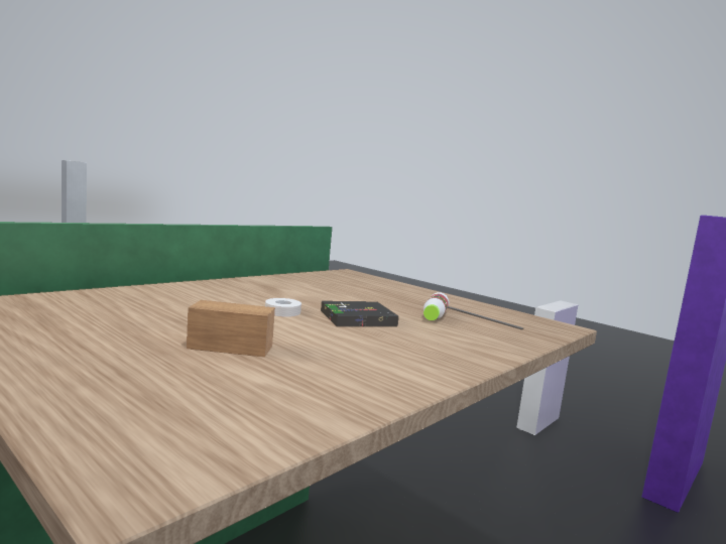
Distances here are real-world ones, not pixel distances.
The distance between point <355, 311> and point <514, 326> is 13.2 inches.
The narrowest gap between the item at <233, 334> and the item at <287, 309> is 6.9 inches.
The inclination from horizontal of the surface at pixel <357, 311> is 2°.
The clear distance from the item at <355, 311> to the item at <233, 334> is 6.5 inches.
